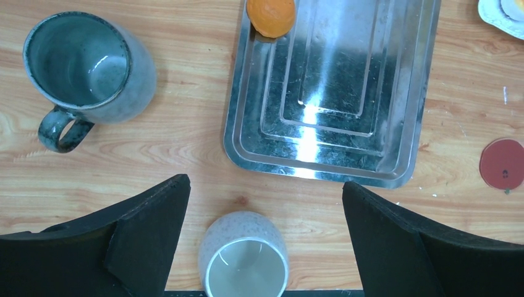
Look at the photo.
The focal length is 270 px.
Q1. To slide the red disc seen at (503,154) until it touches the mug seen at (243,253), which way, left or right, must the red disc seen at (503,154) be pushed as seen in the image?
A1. Left

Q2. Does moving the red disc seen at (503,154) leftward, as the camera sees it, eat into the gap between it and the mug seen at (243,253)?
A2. Yes

